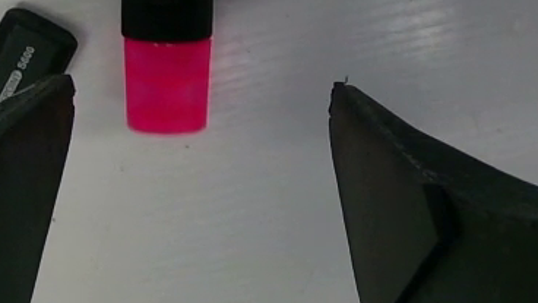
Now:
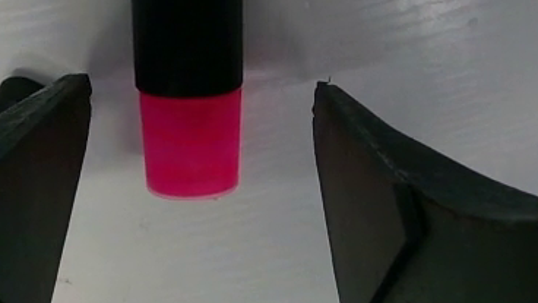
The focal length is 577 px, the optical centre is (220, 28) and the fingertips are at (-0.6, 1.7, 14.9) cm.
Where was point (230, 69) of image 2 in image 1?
[202, 18]
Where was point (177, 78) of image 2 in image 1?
[156, 24]
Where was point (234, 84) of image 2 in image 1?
[206, 33]
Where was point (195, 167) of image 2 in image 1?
[170, 106]
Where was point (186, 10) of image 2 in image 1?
out of view
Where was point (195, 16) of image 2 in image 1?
out of view
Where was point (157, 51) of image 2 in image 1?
[140, 0]
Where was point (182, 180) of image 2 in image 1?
[158, 118]
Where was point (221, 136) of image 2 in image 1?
[193, 78]
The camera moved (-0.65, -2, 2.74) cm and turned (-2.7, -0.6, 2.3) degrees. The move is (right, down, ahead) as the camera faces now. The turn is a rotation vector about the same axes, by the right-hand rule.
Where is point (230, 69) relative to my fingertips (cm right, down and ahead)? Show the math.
Same point in image 1: (202, 18)
Lens distortion: small
Corrected for the turn = (202, 18) rotated by (2.7, 0.6, -2.3) degrees = (207, -9)
Shift in y = -9 - 69 = -78 px
Pixels from centre = -9 - 28 = -37 px
Depth = (focal length * move down - pixels from centre * move ahead) / shift = (577 * (-2) - (-37) * 2.74) / (-78) = (-1154 - (-101.38)) / (-78) = -1052.62 / (-78) = 13.5 cm
Right of the camera = (x - centre x) * depth / focal length = (230 - 220) * 13.5 / 577 = 0.2 cm
Down from the camera = (y - centre y) * depth / focal length = (69 - 28) * 13.5 / 577 = 1.0 cm
From the fingertips = (right, down, depth) - fingertips = (0.2, 1.0, 13.5) - (-0.6, 1.7, 14.9) = (0.8, -0.7, -1.4) cm
Would the fingertips close on that exact spot? maybe
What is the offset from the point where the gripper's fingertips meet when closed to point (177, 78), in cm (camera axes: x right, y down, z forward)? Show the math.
Same point in image 1: (156, 24)
Lens distortion: small
Corrected for the turn = (156, 24) rotated by (2.7, 0.6, -2.3) degrees = (161, -1)
Shift in y = -1 - 78 = -79 px
Pixels from centre = -1 - 28 = -29 px
Depth = (focal length * move down - pixels from centre * move ahead) / shift = (577 * (-2) - (-29) * 2.74) / (-79) = (-1154 - (-79.46)) / (-79) = -1074.54 / (-79) = 13.6 cm
Right of the camera = (x - centre x) * depth / focal length = (177 - 220) * 13.6 / 577 = -1.0 cm
Down from the camera = (y - centre y) * depth / focal length = (78 - 28) * 13.6 / 577 = 1.2 cm
From the fingertips = (right, down, depth) - fingertips = (-1.0, 1.2, 13.6) - (-0.6, 1.7, 14.9) = (-0.4, -0.5, -1.3) cm
Would the fingertips close on that exact spot? maybe
